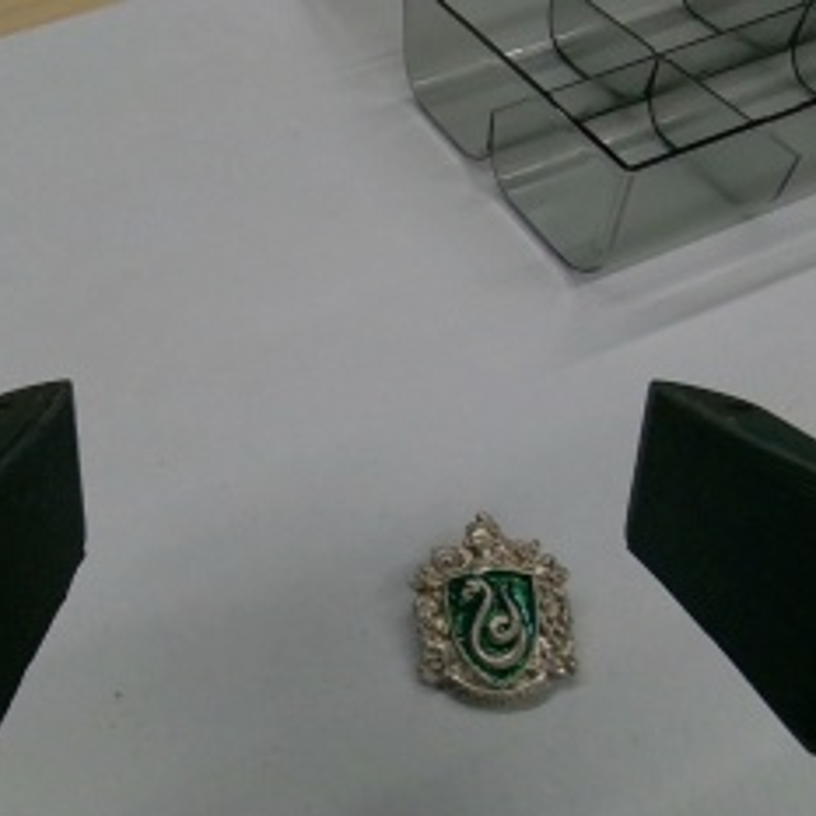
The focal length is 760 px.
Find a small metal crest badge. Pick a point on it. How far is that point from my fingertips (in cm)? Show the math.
Where the fingertips would meet: at (377, 464), depth ≈ 11.2 cm
Small metal crest badge: at (492, 586), depth ≈ 16.4 cm
Ahead = object depth − fingertip depth = 16.4 − 11.2 = 5.2 cm
Right of the fingertips ≈ 3.0 cm
Down from the fingertips ≈ 3.0 cm
Total distance = √(ahead² + right² + down²) = √(5.2² + 3.0² + 3.0²) = 6.7 cm
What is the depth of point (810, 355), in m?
0.20
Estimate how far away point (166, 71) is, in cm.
31.3
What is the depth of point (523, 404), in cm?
20.3
